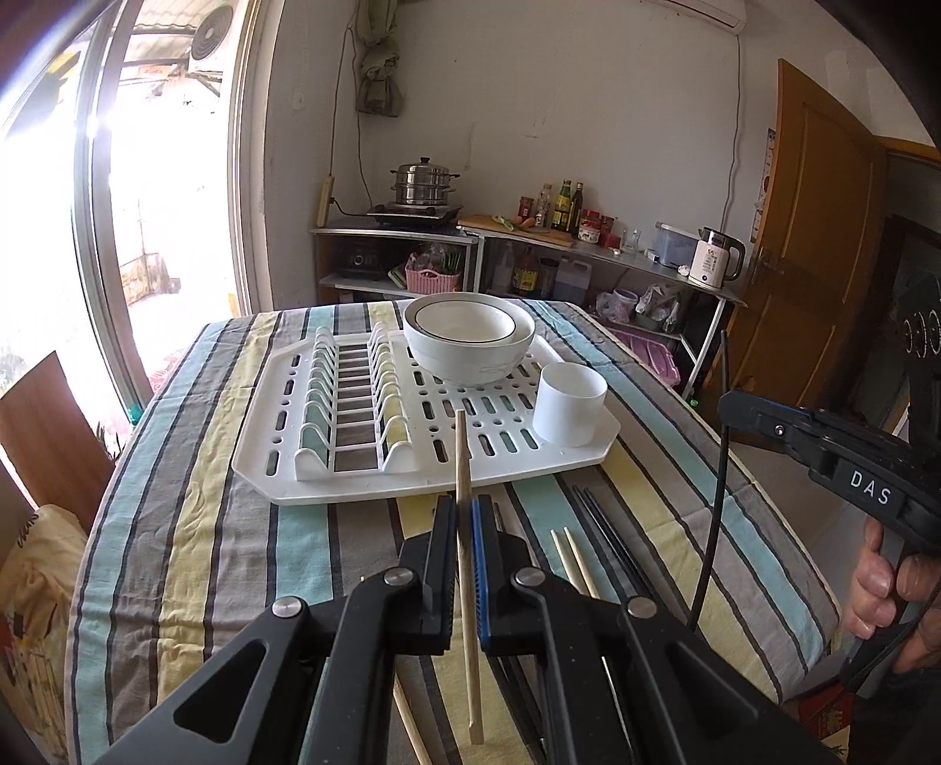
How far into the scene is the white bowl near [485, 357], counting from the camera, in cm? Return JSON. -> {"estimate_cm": 37.0}
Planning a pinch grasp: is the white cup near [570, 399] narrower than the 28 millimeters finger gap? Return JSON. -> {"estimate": false}
